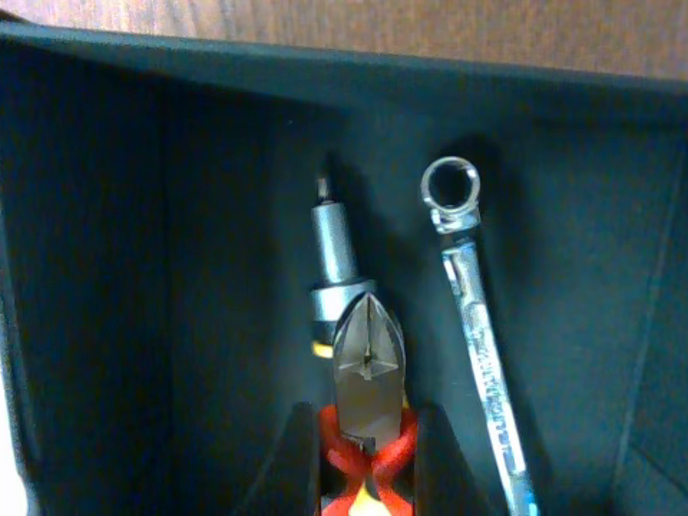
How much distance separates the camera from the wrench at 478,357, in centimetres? 16.5cm
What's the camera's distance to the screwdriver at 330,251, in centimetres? 14.7cm
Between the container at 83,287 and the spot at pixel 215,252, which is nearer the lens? The container at 83,287
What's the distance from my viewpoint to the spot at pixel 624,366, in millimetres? 174mm
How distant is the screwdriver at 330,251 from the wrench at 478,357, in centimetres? 6.7cm
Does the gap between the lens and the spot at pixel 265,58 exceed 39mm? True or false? True
